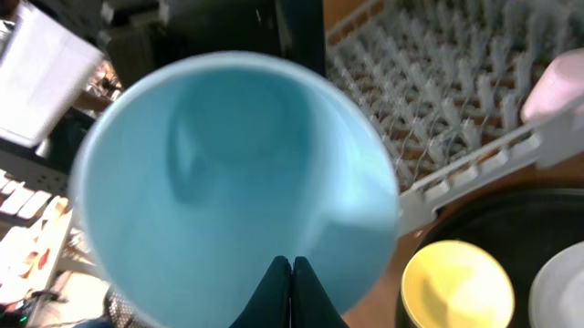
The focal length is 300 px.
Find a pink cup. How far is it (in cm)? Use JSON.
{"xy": [557, 82], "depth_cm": 35.2}
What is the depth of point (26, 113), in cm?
28.0
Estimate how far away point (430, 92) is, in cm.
56.0
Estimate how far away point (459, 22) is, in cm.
56.9
